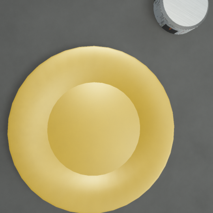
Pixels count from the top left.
Query: Depth estimate for the can at [180, 14], please. Tell me briefly.
Result: Roughly 39 cm from the viewpoint.
Query: Under 30 cm from the camera, the plate at [90, 129]? True or false?
Result: false
Query: Looking at this photo, what's the depth of the point at [140, 106]? Tell me briefly.
Result: About 40 cm.
Query: So how far away from us is the point at [93, 194] in this picture? Tell me briefly.
Result: 38 cm or so.
